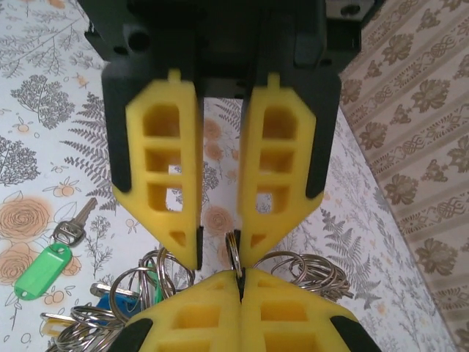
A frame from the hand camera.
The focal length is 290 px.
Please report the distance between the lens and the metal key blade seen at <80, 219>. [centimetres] ~27.2 cm
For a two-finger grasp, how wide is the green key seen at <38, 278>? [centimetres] ~2.3 cm
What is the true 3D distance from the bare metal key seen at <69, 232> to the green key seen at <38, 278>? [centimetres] ~4.4 cm
